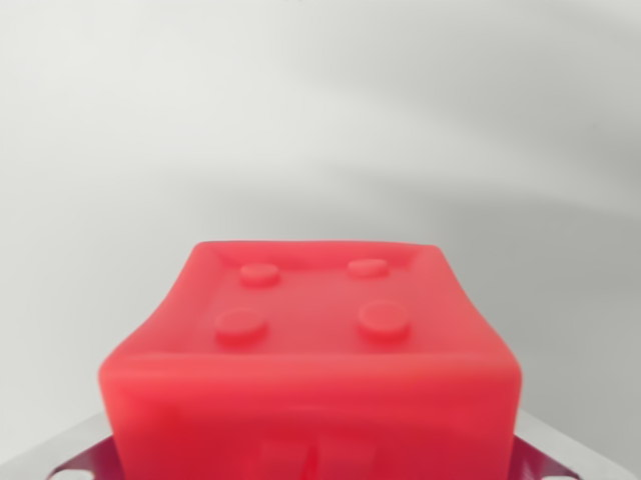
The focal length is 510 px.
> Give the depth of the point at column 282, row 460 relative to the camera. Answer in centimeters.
Its depth is about 7.1 centimetres.
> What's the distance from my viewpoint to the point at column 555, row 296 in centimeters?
Its depth is about 23.5 centimetres.
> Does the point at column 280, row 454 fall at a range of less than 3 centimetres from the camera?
no
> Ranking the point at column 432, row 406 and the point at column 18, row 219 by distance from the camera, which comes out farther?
The point at column 18, row 219, I'd say.
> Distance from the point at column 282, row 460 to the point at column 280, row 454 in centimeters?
roughly 0.1 centimetres
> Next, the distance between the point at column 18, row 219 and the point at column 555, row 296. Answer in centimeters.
Looks like 24.4 centimetres.
